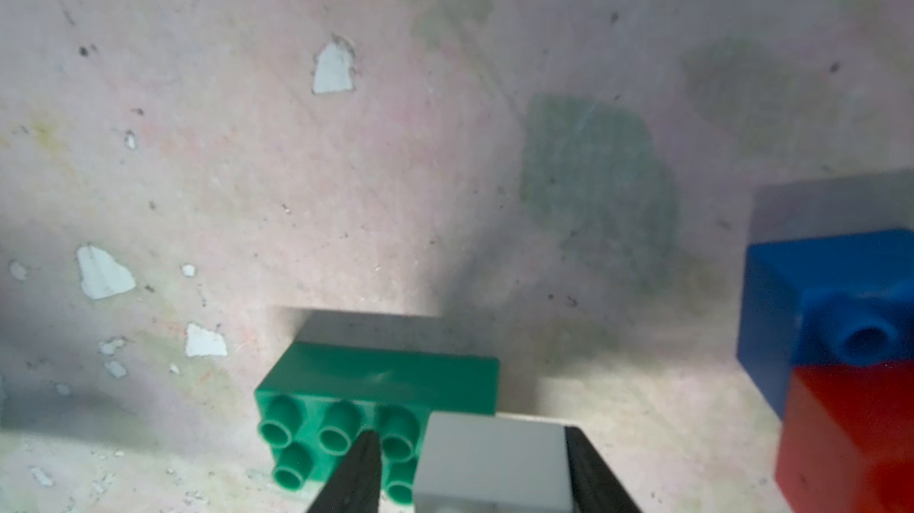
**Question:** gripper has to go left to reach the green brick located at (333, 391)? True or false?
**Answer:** true

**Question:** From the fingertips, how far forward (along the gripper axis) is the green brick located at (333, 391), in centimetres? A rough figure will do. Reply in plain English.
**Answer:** Along the tool axis, the green brick located at (333, 391) sits beyond the tool tip by 1 centimetre.

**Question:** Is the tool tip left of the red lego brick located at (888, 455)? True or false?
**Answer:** true

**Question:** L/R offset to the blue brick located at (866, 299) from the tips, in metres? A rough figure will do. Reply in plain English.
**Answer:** The side-to-side move that centers the gripper on the blue brick located at (866, 299) is 0.07 metres right.

